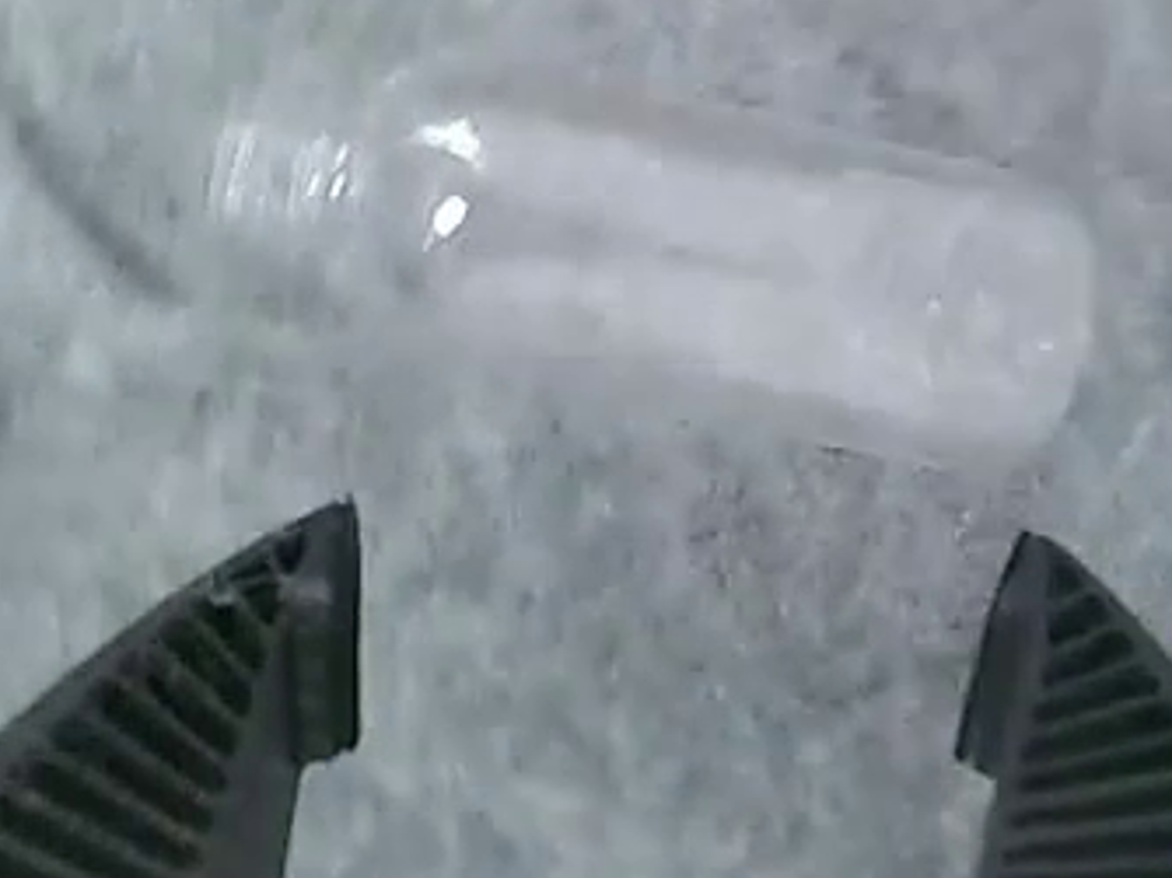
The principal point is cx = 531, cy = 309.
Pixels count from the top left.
1. With the camera at the origin and axes x right, y down, z forward, what are the coordinates of the bottle in mm?
(45, -3, 238)
